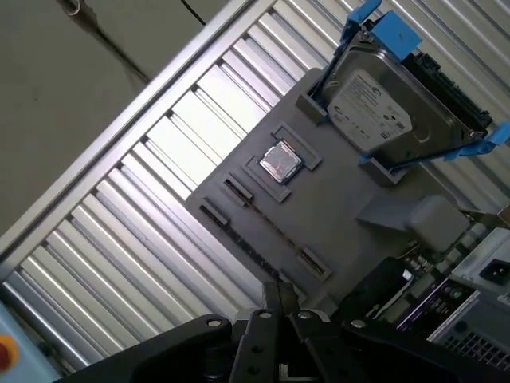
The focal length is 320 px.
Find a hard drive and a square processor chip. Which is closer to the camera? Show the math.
Hard drive: at (401, 112), depth ~ 21.9 cm
Square processor chip: at (280, 161), depth ~ 32.2 cm
Depths: 21.9 < 32.2
Closer: hard drive
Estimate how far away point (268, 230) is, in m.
0.333
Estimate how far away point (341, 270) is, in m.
0.334
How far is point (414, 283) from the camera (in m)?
0.260
